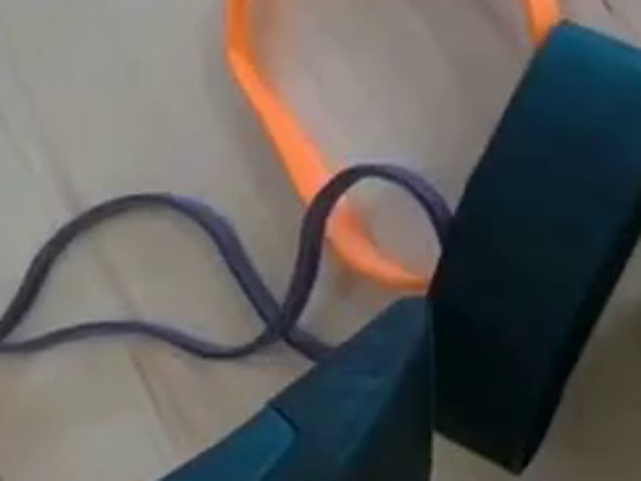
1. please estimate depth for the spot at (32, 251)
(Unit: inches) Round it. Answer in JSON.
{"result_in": 6}
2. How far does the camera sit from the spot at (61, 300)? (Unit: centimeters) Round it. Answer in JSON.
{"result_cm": 16}
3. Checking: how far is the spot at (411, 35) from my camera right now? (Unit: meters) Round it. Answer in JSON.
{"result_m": 0.12}
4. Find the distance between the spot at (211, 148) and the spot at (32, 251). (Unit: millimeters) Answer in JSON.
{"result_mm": 43}
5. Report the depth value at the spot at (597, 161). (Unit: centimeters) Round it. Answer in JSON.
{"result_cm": 9}
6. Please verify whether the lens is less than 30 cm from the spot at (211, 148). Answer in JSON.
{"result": true}
